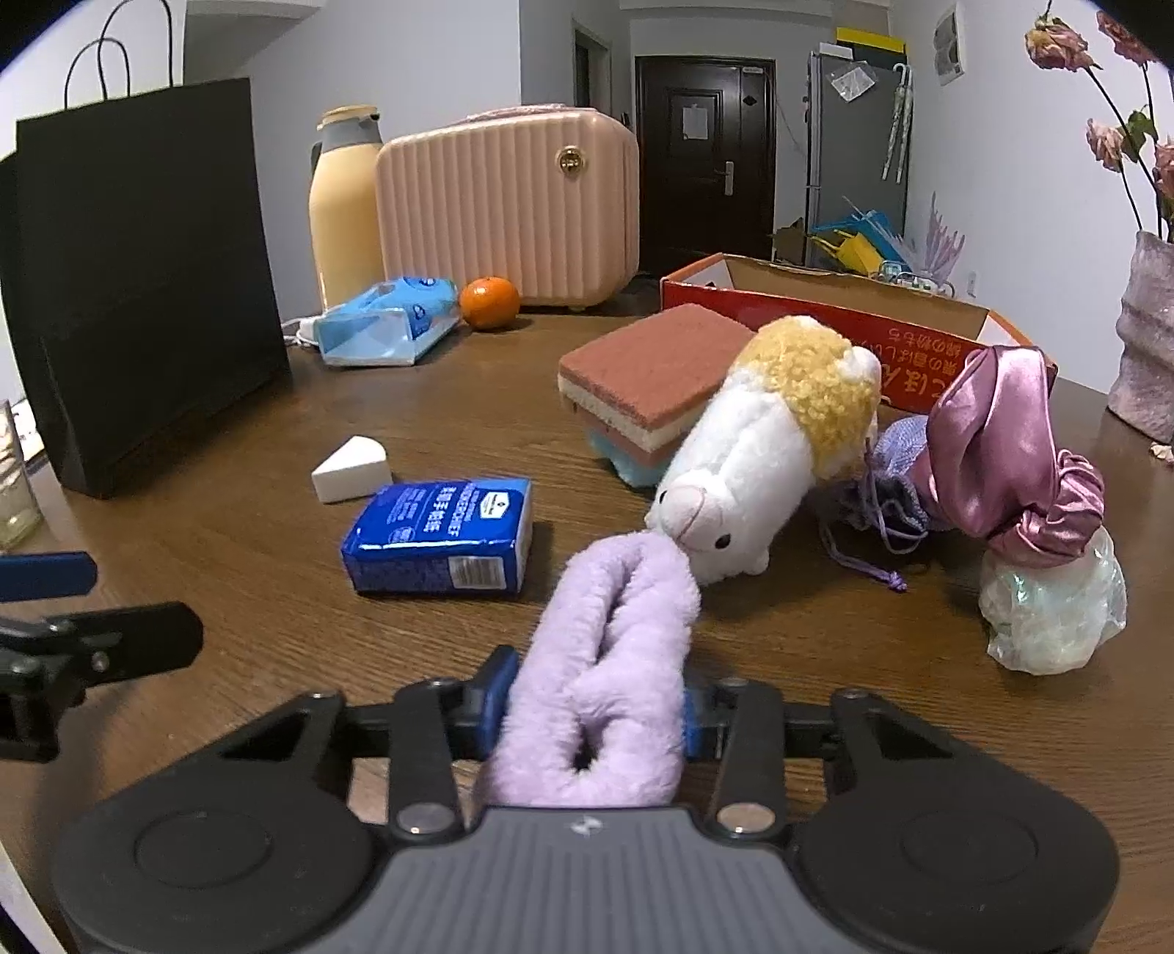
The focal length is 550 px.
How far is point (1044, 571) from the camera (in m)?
0.147
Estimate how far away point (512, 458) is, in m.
0.315
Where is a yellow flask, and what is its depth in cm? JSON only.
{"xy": [345, 213], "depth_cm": 57.9}
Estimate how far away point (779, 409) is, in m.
0.186
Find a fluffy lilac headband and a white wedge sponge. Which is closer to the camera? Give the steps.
Fluffy lilac headband: at (610, 661), depth: about 11.2 cm
White wedge sponge: at (351, 468), depth: about 27.5 cm
Comparison: 11.2 < 27.5
Closer to the camera: fluffy lilac headband
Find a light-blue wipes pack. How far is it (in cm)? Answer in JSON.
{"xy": [382, 323], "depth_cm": 44.2}
